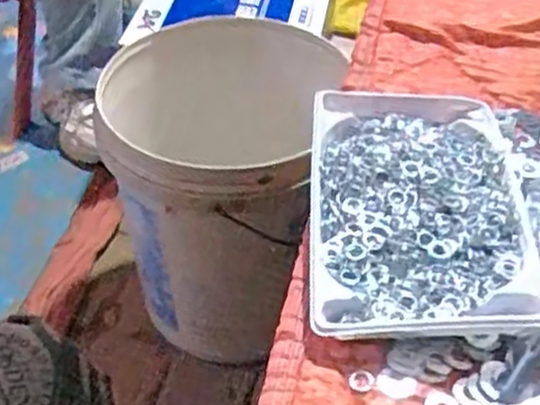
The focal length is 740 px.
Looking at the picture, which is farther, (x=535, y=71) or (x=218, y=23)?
(x=218, y=23)

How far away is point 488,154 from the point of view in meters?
0.574

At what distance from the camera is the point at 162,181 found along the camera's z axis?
2.440ft

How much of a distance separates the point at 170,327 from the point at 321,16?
0.538 metres

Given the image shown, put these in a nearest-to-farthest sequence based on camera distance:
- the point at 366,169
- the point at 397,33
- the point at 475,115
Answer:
1. the point at 366,169
2. the point at 475,115
3. the point at 397,33

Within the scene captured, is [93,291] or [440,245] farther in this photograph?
[93,291]

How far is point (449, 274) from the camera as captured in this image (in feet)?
1.650

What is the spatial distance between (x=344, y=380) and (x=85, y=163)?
2.659 feet

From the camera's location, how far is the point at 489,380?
46.7 centimetres

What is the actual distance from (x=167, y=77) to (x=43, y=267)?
38.4 cm

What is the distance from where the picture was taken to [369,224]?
0.530 m

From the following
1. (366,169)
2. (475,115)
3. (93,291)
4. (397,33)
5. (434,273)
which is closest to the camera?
(434,273)

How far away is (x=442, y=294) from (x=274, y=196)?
29.1cm

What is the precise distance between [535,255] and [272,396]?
20.3 cm

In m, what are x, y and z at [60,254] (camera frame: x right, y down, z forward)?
(-0.321, 0.080, 1.127)

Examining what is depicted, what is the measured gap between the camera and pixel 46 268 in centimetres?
112.3

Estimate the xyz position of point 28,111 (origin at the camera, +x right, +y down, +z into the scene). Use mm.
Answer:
(-404, -151, 1222)

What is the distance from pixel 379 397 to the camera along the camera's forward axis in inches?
18.15

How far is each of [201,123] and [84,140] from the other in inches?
11.77

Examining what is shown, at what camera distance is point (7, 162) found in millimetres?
1196

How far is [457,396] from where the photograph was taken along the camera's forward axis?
18.21 inches

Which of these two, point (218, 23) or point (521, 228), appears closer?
point (521, 228)

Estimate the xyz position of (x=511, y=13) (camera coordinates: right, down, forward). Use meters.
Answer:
(0.233, -0.182, 0.716)
